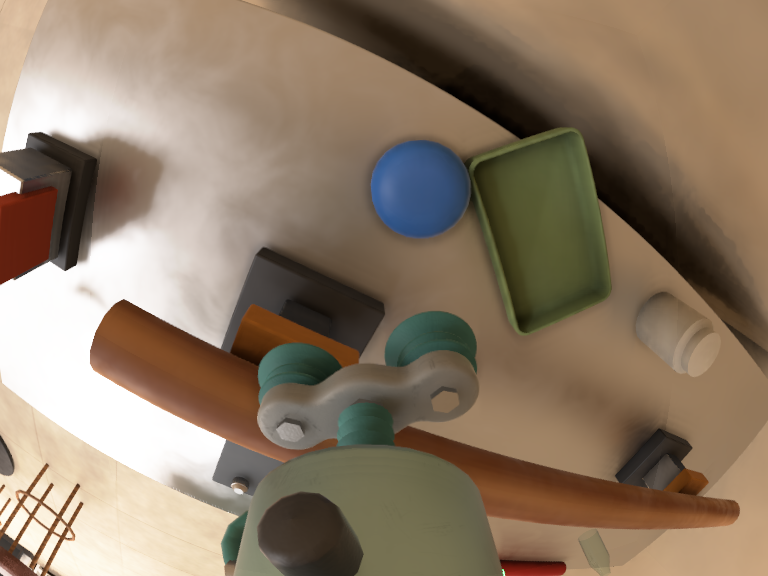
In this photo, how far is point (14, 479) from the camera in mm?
1624

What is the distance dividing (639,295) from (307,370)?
31.5 cm

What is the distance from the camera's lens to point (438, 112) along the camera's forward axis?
0.759ft

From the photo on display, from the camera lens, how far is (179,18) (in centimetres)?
19.1

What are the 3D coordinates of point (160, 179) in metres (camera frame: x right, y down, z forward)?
(-0.166, -0.081, 0.236)

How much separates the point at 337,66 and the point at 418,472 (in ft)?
0.789

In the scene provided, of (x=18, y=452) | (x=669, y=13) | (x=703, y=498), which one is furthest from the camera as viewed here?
(x=18, y=452)

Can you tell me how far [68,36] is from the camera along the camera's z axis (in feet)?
0.589

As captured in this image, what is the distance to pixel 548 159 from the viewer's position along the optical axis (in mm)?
242

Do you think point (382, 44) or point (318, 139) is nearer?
point (318, 139)

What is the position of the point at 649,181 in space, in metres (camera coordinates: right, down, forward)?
(0.307, -0.123, 0.345)

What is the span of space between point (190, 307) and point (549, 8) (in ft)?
1.109

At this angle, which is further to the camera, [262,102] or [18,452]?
[18,452]

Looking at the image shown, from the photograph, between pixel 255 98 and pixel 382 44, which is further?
pixel 382 44

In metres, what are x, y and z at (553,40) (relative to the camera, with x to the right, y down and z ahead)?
(0.121, -0.177, 0.208)

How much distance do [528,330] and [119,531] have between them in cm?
296.6

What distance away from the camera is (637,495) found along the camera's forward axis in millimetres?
241

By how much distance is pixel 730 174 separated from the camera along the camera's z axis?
0.628ft

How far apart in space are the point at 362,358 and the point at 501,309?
0.119 meters

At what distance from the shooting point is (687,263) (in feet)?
1.785

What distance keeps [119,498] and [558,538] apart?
2.337m

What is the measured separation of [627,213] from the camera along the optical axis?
55.8 centimetres

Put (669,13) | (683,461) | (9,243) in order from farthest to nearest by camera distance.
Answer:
1. (683,461)
2. (9,243)
3. (669,13)
